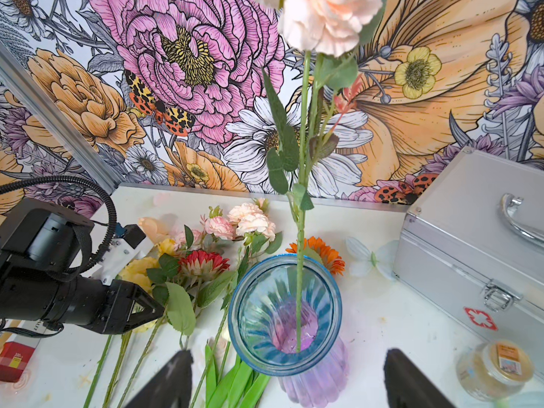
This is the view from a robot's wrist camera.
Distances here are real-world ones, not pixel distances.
Operator: What's the distance between pixel (179, 5) and pixel (460, 315)?
Robot: ~0.60 m.
Operator: Which one is closer up, pixel (241, 242) or pixel (179, 5)?
Robot: Pixel (179, 5).
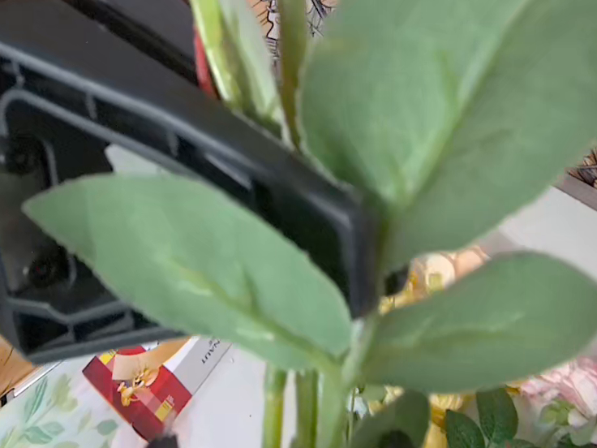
Operator: What's the distance between pixel (246, 116) and pixel (341, 413)?
Robot: ~0.04 m.
Operator: Which one is closer up, pixel (97, 409) or pixel (341, 413)?
Robot: Pixel (341, 413).
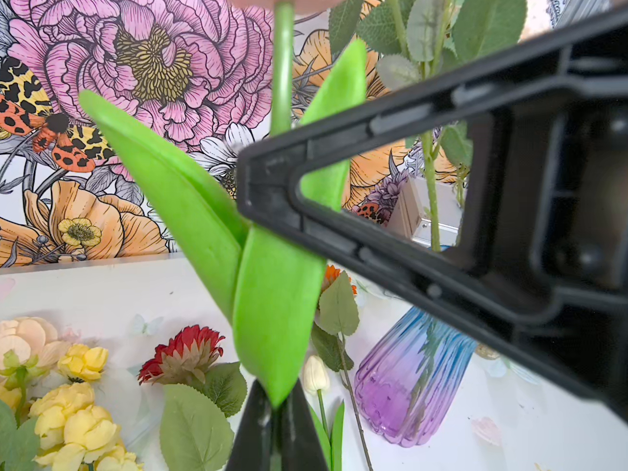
Operator: What's the distance between pixel (189, 137) and pixel (15, 465)?
Robot: ~0.39 m.
Operator: Which one is closer up, pixel (13, 218) or pixel (352, 223)?
Robot: Pixel (352, 223).
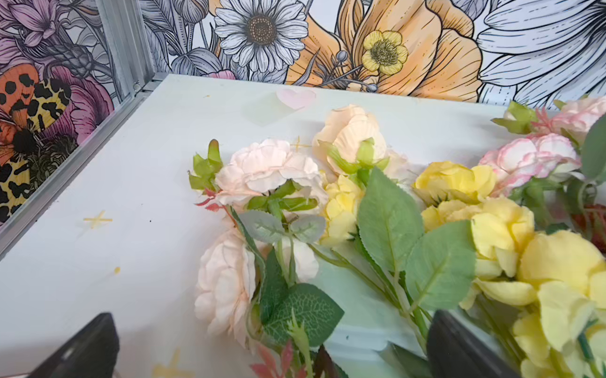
Operator: What's the distance between pixel (320, 210) and pixel (199, 30)?
Robot: ~0.31 m.
Operator: Which one is closer up, pixel (199, 30) or pixel (335, 235)?
Robot: Pixel (335, 235).
